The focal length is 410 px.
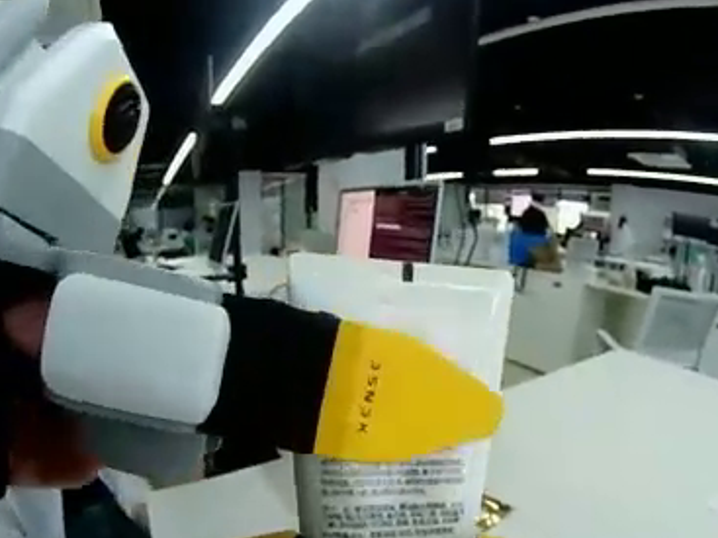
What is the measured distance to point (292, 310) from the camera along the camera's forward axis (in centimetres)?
7.0

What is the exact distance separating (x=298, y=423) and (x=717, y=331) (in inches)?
94.44

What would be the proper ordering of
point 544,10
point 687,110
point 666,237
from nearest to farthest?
point 544,10 → point 687,110 → point 666,237

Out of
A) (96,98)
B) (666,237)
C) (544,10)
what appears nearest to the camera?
(96,98)

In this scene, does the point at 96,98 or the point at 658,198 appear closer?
the point at 96,98

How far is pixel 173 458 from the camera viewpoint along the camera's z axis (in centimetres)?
7.0

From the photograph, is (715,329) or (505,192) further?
(505,192)

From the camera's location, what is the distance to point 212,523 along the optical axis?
375mm

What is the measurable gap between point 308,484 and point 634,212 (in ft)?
22.34

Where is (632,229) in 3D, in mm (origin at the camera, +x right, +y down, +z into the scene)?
(4141, -791, 5351)

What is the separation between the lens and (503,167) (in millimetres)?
5941

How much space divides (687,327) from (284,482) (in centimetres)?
180.9

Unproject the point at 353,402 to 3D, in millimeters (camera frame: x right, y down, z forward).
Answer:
(-1, 24, 71)

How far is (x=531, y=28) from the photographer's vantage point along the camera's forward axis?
2.68m

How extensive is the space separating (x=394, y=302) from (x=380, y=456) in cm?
3.3

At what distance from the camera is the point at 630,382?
0.75 m

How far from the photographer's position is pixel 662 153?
16.335ft

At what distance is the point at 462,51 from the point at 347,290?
0.48 metres

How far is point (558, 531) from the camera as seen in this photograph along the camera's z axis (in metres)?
0.34

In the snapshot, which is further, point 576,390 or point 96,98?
point 576,390

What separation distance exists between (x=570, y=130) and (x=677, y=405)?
523.3 centimetres

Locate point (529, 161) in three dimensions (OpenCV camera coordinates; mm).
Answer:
(2525, -1729, 5801)

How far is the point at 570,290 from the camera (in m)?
2.47
